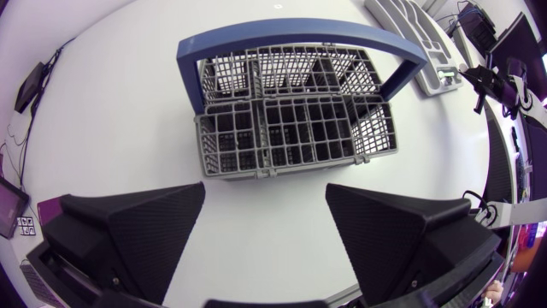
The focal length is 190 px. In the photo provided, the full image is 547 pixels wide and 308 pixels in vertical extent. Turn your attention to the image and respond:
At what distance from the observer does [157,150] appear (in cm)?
29.3

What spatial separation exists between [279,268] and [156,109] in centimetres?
34.1

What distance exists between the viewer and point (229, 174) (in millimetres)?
170

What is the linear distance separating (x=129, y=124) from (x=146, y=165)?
3.64 inches

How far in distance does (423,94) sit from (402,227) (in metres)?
0.494

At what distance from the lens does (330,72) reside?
0.677 ft

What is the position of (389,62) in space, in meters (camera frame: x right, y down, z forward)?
(0.300, -0.188, 0.373)

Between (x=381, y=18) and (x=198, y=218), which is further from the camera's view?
(x=381, y=18)

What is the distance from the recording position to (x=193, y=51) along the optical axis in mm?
102

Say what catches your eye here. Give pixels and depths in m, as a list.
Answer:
- white tabletop [120,111]: 0.307 m

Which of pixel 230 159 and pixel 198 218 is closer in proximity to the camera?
pixel 230 159

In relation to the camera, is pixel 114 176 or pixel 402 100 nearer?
pixel 114 176

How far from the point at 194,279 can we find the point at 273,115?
28.4 cm

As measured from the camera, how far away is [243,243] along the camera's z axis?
263mm

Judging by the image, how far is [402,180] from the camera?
11.82 inches

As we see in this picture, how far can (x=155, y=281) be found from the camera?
5.2cm

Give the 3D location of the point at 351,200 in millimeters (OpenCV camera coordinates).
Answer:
(39, 28, 79)

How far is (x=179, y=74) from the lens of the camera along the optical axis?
33.2 centimetres
